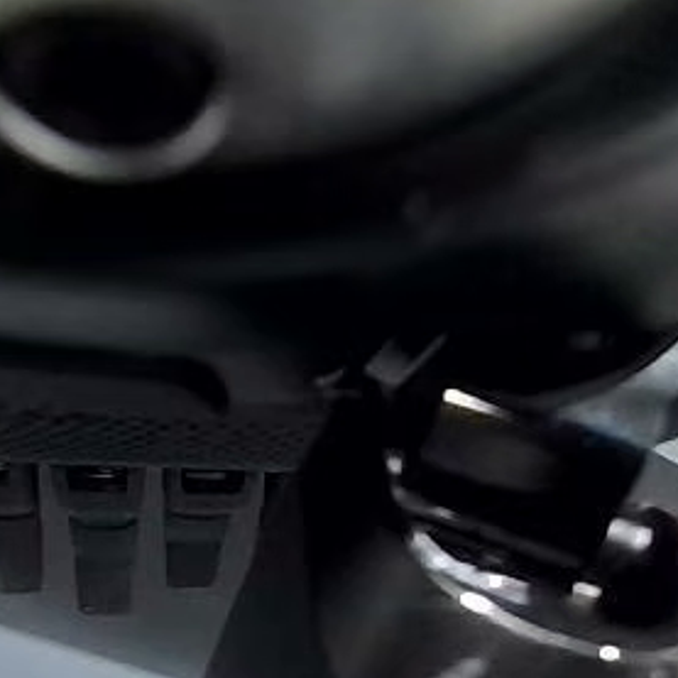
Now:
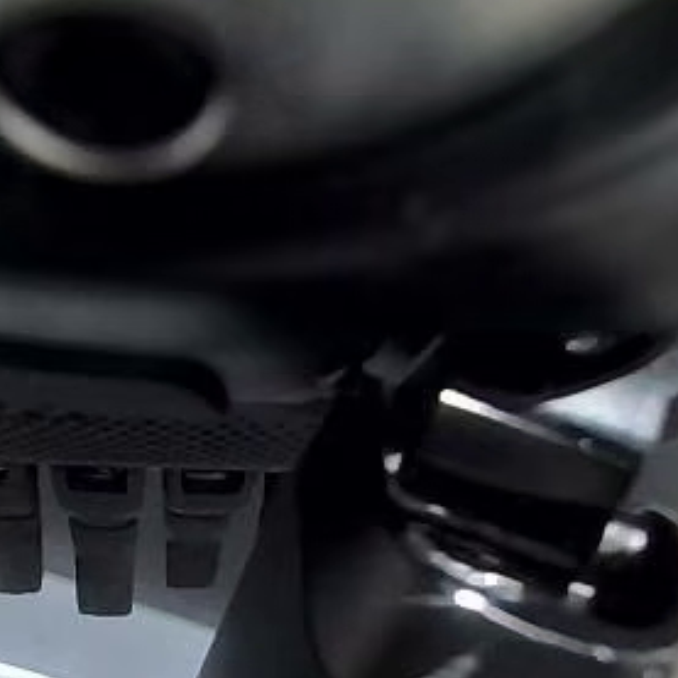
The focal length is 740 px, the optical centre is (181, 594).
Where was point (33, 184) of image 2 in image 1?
on the gripper
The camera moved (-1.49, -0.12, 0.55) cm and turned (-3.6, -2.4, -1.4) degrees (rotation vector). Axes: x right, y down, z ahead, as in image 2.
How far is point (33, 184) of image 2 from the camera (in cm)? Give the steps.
Same point in image 1: it moves with the camera, so can't triangulate
Depth by eye ≈ 4.9 cm
